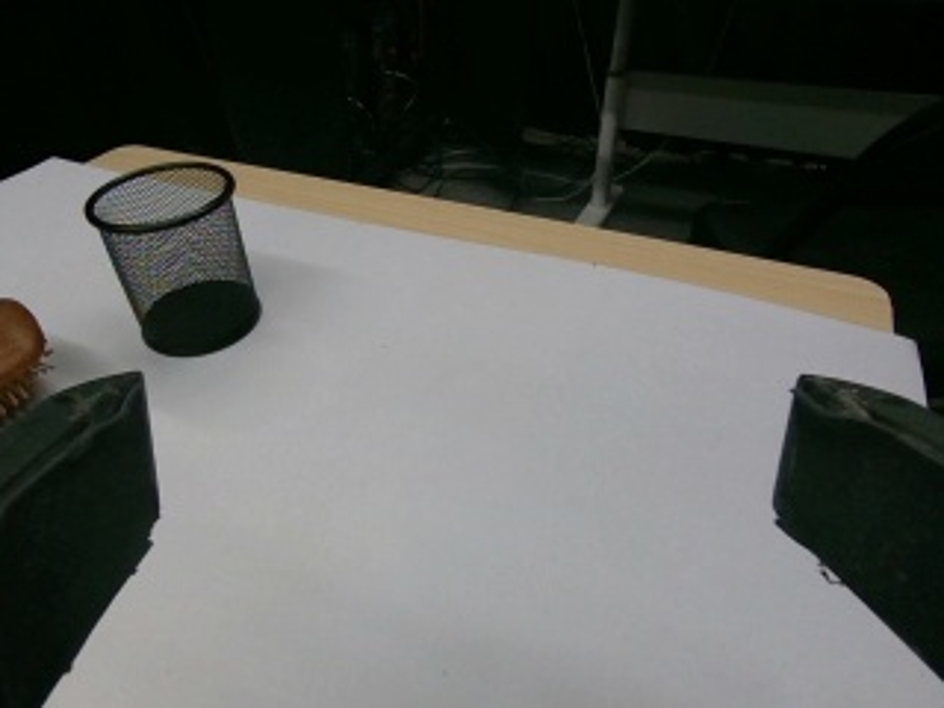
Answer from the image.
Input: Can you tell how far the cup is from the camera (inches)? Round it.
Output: 15 inches.
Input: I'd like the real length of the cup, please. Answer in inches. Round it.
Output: 5 inches.
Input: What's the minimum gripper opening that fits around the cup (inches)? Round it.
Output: 3 inches.
